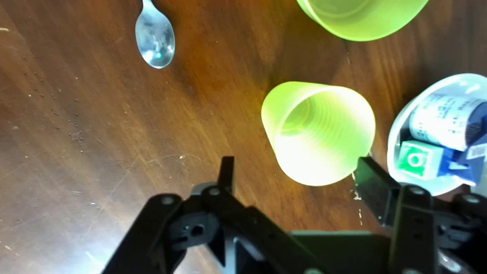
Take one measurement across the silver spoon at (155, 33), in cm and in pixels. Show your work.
Real size ≈ 2.9 cm
Opposite edges: (135, 35), (173, 32)
Size in pixels = √((173 - 135)² + (35 - 32)²) = 38 px
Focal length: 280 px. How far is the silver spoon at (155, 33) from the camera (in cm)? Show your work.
Depth = focal length · real size / size in pixels = 280 · 2.9 / 38 = 21.4 cm
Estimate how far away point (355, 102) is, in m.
0.207
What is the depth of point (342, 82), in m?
0.278
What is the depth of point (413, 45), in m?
0.279
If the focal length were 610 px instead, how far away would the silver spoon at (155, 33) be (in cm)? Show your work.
Depth = focal length · real size / size in pixels = 610 · 2.9 / 38 = 46.6 cm
